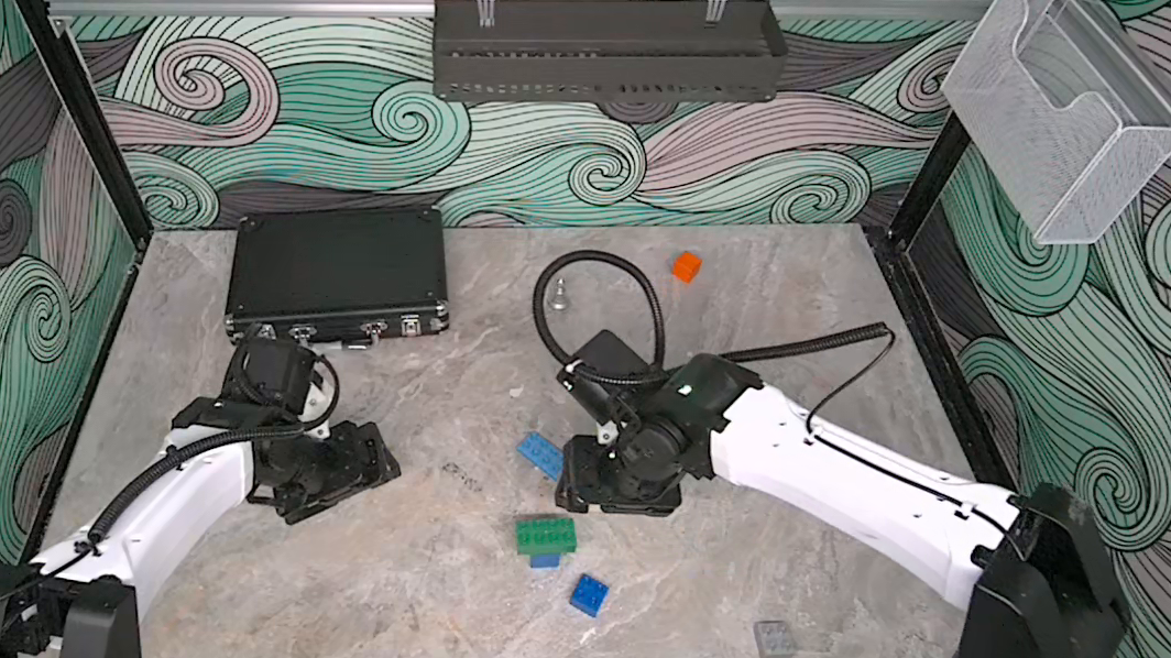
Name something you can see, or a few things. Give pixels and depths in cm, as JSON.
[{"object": "dark green lego brick", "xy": [534, 537], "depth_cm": 86.6}, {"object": "black hard case", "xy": [382, 262], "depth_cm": 109.1}, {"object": "grey lego plate", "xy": [775, 638], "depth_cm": 83.1}, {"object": "blue lego brick", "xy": [588, 594], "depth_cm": 86.1}]
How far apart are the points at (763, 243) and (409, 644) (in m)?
0.775
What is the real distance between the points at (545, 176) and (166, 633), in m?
0.777
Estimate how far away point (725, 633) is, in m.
0.858
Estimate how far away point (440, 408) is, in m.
1.034
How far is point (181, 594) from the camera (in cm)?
88.2
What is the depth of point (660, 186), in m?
1.214
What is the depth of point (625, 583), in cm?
88.9
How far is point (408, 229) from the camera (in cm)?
119.4
